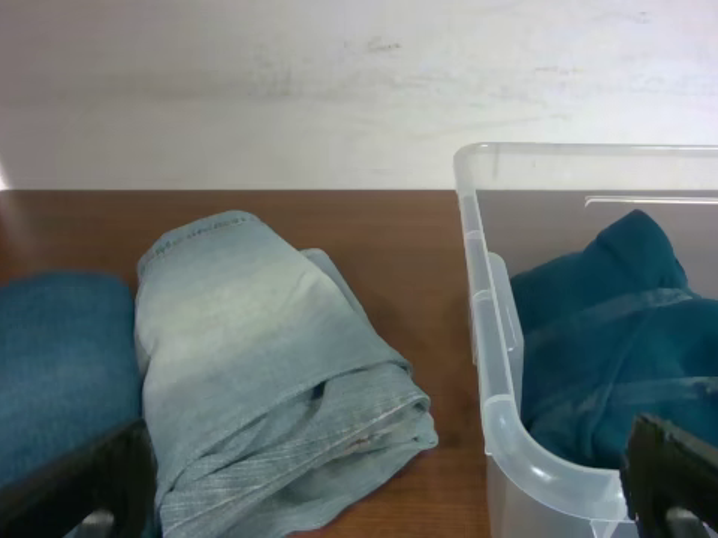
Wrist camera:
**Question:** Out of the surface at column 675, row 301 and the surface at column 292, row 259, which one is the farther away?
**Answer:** Farther: the surface at column 292, row 259

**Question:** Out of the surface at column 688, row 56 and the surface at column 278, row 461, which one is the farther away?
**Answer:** Farther: the surface at column 688, row 56

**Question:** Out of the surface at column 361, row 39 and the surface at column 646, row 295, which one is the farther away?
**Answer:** Farther: the surface at column 361, row 39

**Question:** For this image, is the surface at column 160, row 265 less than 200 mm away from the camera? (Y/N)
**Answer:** N

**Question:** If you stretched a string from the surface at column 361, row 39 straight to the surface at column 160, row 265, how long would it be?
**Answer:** 332 mm

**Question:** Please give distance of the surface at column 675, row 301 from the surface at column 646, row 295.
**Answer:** Best guess: 15 mm.

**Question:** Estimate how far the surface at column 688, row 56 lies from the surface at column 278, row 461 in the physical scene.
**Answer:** Around 583 mm, point to point.

